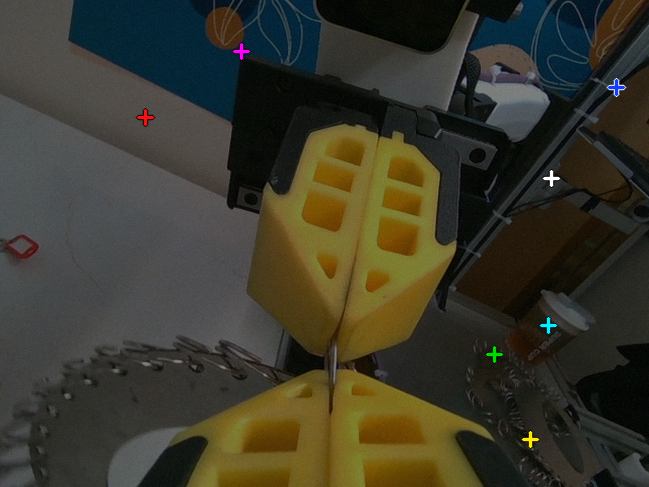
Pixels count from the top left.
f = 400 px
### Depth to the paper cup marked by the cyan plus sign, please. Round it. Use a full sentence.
Along the camera's viewing axis, the paper cup marked by the cyan plus sign is 28in out.

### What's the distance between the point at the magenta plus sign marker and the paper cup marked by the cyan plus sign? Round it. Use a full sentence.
The distance separating the point at the magenta plus sign marker and the paper cup marked by the cyan plus sign is roughly 28in.

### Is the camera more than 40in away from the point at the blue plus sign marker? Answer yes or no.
No.

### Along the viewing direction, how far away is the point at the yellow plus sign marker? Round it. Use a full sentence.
Judging by eye, the point at the yellow plus sign marker is 22in from the camera.

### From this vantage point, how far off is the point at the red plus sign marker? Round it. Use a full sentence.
Along the camera's viewing axis, the point at the red plus sign marker is 27in out.

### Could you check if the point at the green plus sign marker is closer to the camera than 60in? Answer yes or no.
Yes.

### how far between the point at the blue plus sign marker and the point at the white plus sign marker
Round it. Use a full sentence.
The 3D distance between the point at the blue plus sign marker and the point at the white plus sign marker comes to 6in.

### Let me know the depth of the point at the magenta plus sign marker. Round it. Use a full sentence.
Judging by eye, the point at the magenta plus sign marker is 25in from the camera.

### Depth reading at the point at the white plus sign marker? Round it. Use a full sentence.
The distance from the camera to the point at the white plus sign marker is 27in.

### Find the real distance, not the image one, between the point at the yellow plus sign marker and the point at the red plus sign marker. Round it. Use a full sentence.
The point at the red plus sign marker lies at a distance from the point at the yellow plus sign marker of about 32in.

